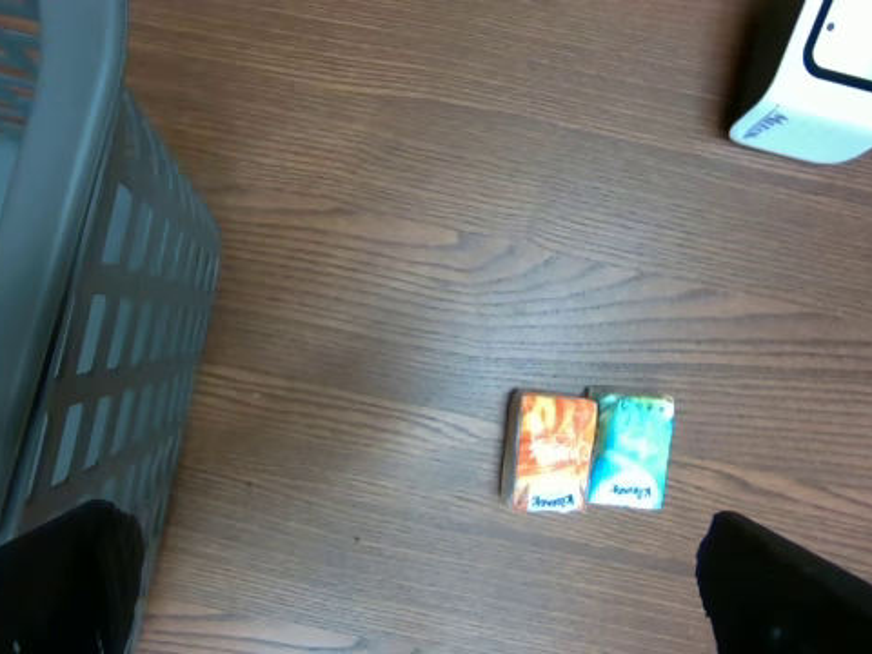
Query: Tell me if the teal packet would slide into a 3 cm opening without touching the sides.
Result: No.
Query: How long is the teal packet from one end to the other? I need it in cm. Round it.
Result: Approximately 7 cm.
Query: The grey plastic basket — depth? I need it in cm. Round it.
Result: Approximately 12 cm.
